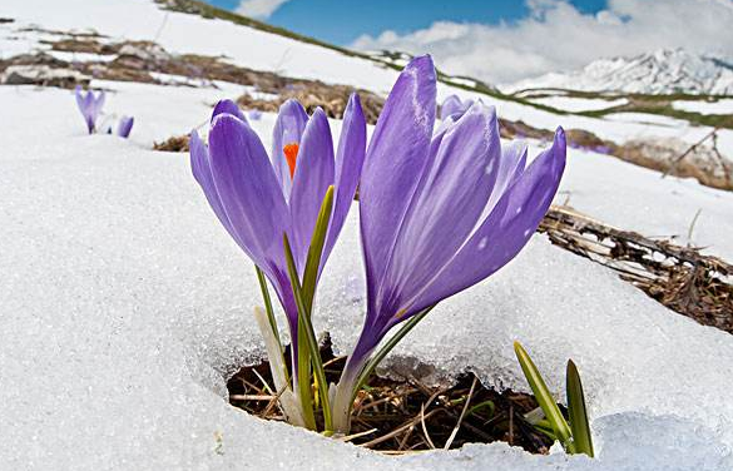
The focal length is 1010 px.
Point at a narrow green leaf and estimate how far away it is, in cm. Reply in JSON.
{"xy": [308, 342], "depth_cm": 26.5}
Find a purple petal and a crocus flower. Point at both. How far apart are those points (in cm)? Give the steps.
Purple petal: at (395, 163), depth ~ 24.7 cm
Crocus flower: at (439, 207), depth ~ 24.8 cm
Difference across the image ~ 1.5 cm
Depth difference = 24.8 - 24.7 = 0.1 cm
Distance = sqrt(difference across the image**2 + depth difference**2) = sqrt(1.5**2 + 0.1**2) = 1.5 cm
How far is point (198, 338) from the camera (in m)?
0.308
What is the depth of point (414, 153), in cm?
24.6
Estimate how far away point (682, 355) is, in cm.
32.3
